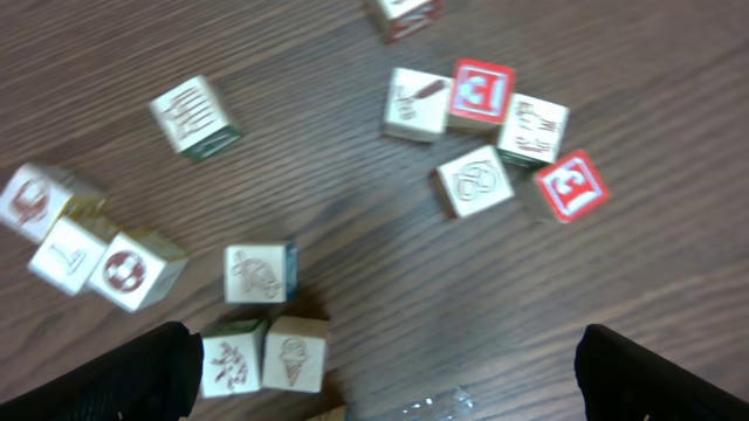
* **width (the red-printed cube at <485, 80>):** 2.9 cm
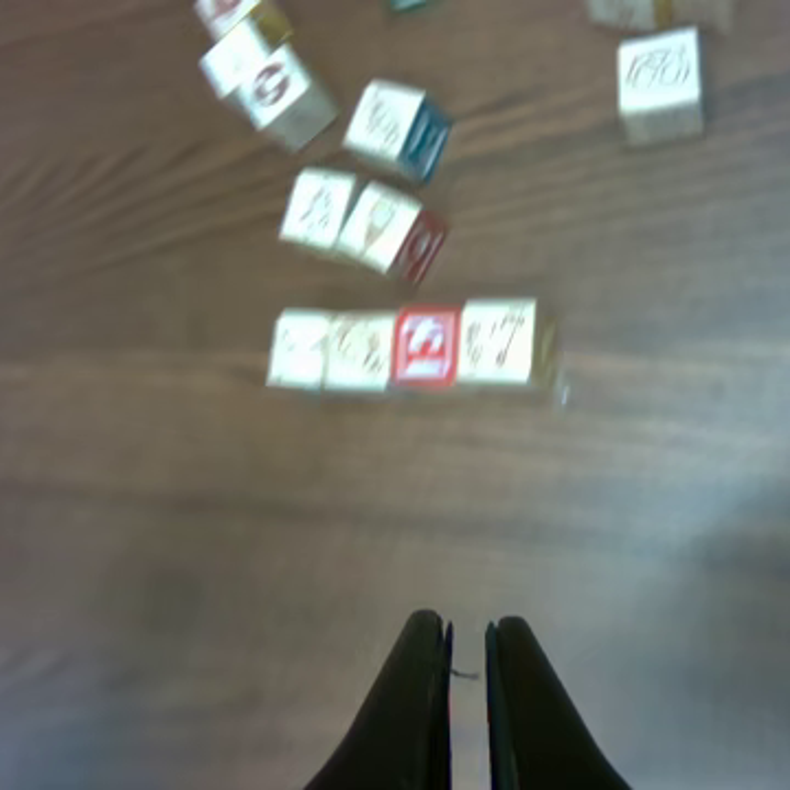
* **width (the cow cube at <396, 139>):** 4.2 cm
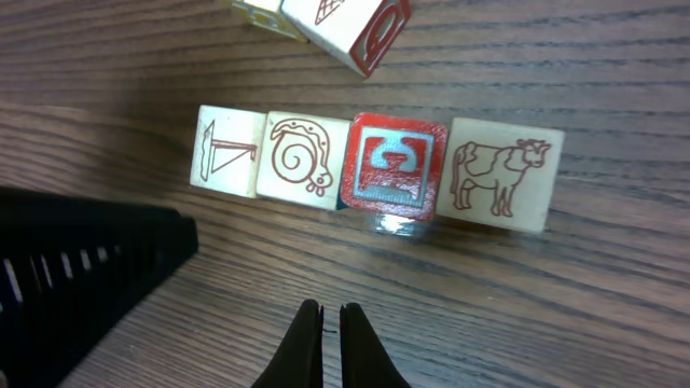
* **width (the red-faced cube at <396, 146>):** 2.9 cm
